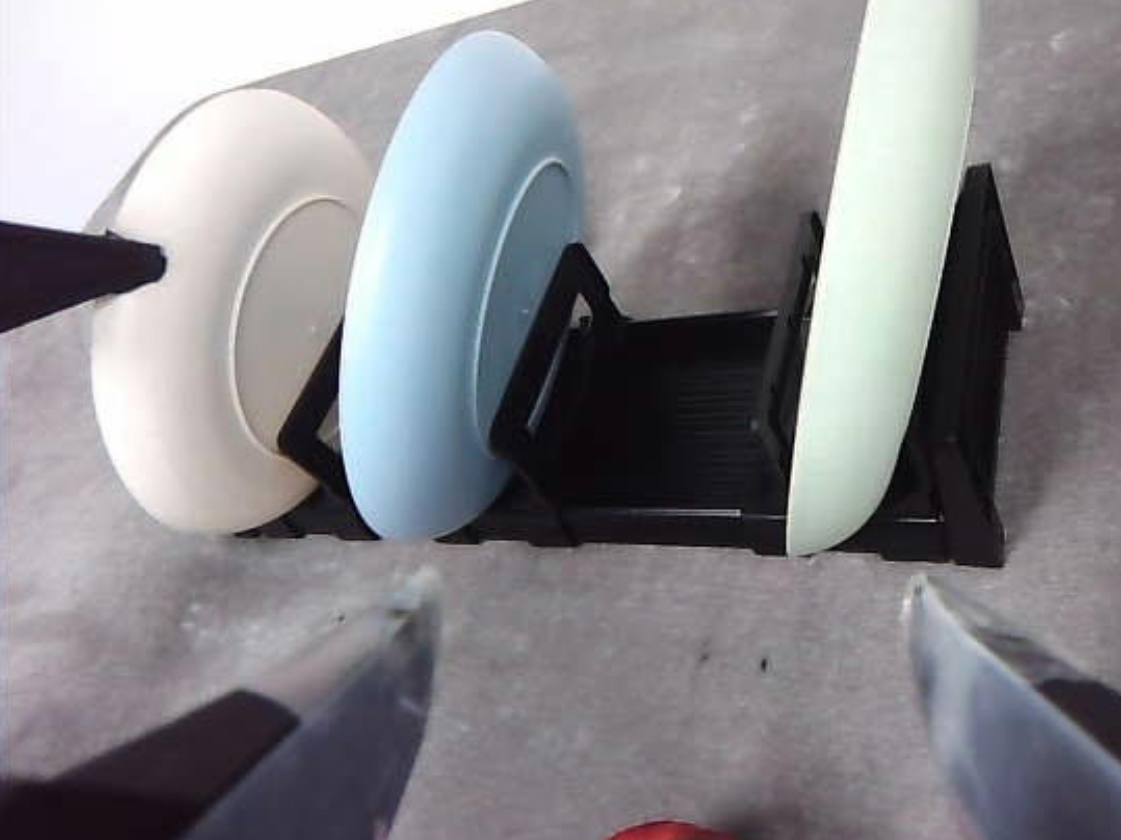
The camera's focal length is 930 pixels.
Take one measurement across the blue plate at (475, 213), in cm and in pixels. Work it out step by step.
Real size: about 18.1 cm
Edge pixels: (381, 535), (525, 47)
Size in pixels = sqrt((525 - 381)^2 + (535 - 47)^2) = 509 px
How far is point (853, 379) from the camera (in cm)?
22.4
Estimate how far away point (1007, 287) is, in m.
0.362
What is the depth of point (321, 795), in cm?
9.3
